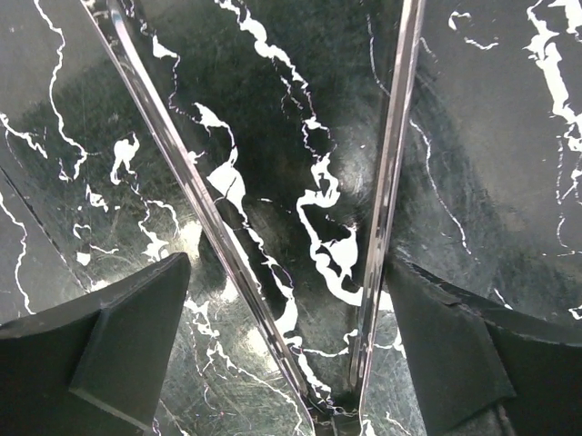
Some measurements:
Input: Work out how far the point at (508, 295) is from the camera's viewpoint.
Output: Around 169 millimetres
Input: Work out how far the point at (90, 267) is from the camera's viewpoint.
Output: Around 169 millimetres
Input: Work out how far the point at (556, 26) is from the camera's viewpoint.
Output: Around 144 millimetres
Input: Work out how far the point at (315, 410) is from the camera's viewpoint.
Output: Around 184 millimetres
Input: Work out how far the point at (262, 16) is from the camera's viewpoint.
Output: Around 146 millimetres
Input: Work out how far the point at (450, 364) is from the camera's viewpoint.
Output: Around 91 millimetres
